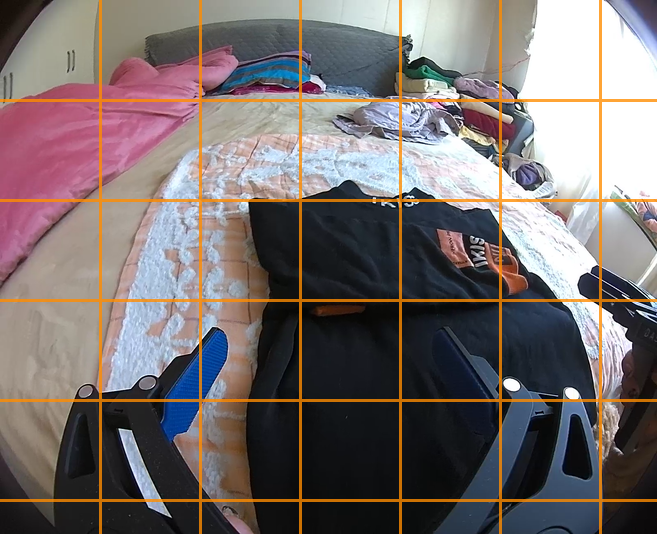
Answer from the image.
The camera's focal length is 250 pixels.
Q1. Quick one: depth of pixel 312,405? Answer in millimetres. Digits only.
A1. 150

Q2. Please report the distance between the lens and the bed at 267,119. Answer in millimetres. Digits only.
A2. 746

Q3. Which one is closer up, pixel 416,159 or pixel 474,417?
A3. pixel 474,417

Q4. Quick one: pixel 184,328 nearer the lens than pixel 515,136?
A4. yes

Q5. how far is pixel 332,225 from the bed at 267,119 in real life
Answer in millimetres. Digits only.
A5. 667

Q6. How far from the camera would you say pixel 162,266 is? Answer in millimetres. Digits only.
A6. 239

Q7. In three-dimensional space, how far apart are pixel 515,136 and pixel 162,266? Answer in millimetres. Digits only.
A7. 2207

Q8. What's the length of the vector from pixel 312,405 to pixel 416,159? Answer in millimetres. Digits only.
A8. 589

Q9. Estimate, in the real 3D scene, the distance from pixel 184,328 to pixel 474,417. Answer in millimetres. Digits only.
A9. 220

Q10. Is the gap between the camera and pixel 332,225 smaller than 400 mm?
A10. yes

